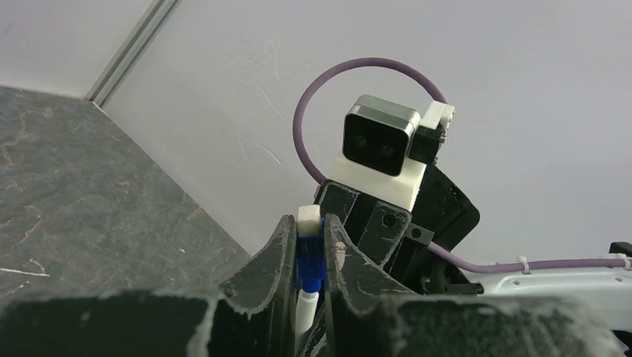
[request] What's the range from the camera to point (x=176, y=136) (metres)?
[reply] 0.734
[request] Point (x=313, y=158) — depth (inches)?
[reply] 27.1
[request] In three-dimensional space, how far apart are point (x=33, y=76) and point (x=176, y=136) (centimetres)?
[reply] 24.7
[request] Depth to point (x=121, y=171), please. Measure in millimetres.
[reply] 600
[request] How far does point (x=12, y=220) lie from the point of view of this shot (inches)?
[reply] 14.9
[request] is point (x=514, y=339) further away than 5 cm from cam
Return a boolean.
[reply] False
